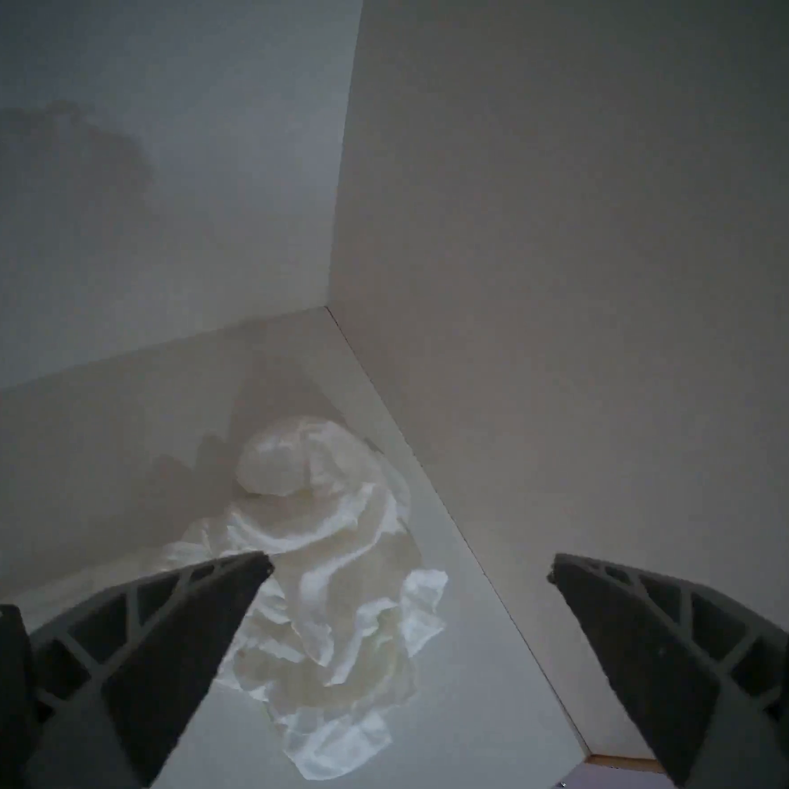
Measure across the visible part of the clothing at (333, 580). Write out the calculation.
Physical span ≈ 17.4 cm
Edges: (225, 670), (407, 519)
Span in pixels = √((407 − 225)² + (670 − 519)²) = 236 px
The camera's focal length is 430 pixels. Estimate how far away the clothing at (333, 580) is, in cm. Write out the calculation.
Distance = focal length × physical span ÷ span in pixels = 430 × 17.4 ÷ 236 = 31.7 cm
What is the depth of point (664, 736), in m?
0.066
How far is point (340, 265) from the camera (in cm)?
43.9
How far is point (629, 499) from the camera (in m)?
0.221
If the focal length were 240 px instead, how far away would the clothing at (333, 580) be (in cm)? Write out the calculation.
Distance = focal length × physical span ÷ span in pixels = 240 × 17.4 ÷ 236 = 17.7 cm
